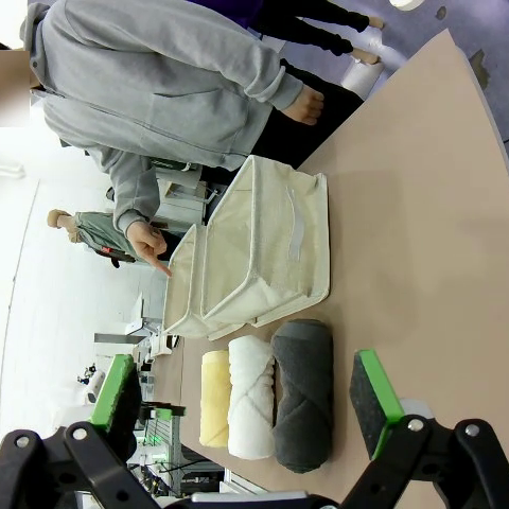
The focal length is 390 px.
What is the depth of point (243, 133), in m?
0.802
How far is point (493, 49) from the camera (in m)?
1.162
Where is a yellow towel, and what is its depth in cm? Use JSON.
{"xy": [214, 361], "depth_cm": 82.3}
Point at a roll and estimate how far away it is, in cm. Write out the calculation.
Position in the image: (252, 363)
Endpoints: (230, 398), (274, 398)
Apparent size = 274 − 230 = 44 px
Actual size ≈ 7.4 cm
Distance from the camera = focal length × actual size / apparent size = 390 × 7.4 / 44 = 65.6 cm
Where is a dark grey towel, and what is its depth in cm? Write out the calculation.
Position in the image: (301, 344)
Endpoints: (282, 396), (332, 396)
Apparent size = 332 − 282 = 50 px
Actual size ≈ 6.8 cm
Distance from the camera = focal length × actual size / apparent size = 390 × 6.8 / 50 = 53.0 cm
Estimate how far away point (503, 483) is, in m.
0.065
